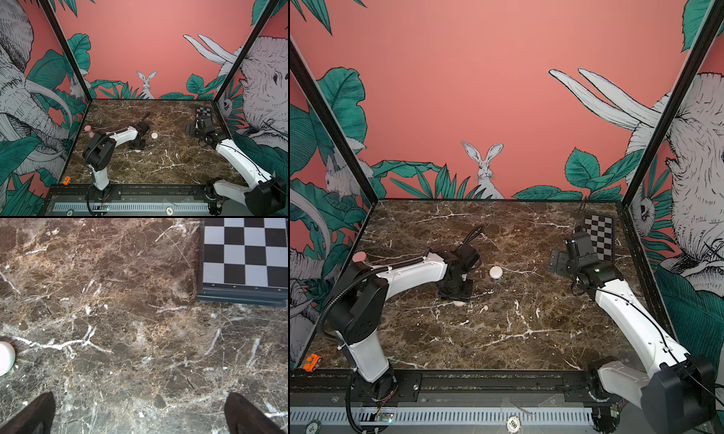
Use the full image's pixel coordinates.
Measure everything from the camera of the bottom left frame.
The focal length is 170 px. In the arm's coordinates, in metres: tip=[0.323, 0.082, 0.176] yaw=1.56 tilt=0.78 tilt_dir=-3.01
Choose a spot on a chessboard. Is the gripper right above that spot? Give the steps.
Chessboard: pixel (248, 221)
Going straight down, the gripper lands at: (152, 376)
Error right in the picture: about 0.147 m
Error up in the picture: about 0.202 m
Picture right, in the arm's axes = (cos(yaw), sin(yaw)) = (cos(1.56), sin(1.56)) = (0.011, 1.000)
Picture up, in the arm's axes = (-sin(yaw), cos(yaw)) = (-1.000, 0.011)
Move = error right * picture right + error up * picture up = 0.147 * (0.011, 1.000) + 0.202 * (-1.000, 0.011) = (-0.200, 0.149) m
Target = tip + move = (0.323, 0.082) + (-0.200, 0.149) = (0.123, 0.231) m
Length of the move = sqrt((-0.200)^2 + 0.149^2) = 0.249 m
Lined up (within 0.02 m)? 0.249 >= 0.02, so no
